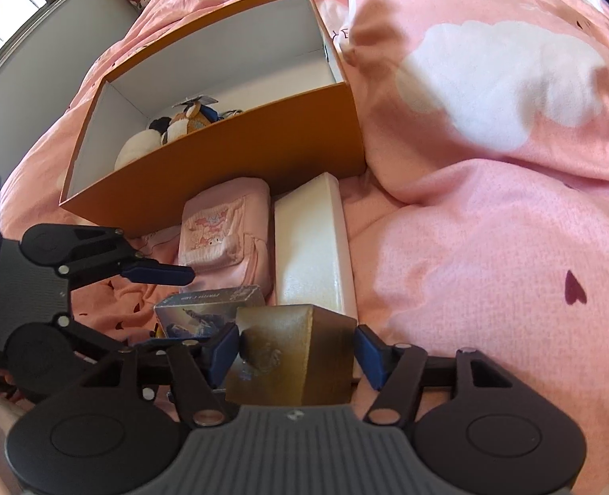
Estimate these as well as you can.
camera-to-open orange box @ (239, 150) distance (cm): 22
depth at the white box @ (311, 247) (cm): 21
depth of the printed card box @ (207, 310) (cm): 19
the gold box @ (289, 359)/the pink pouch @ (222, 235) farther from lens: pink pouch
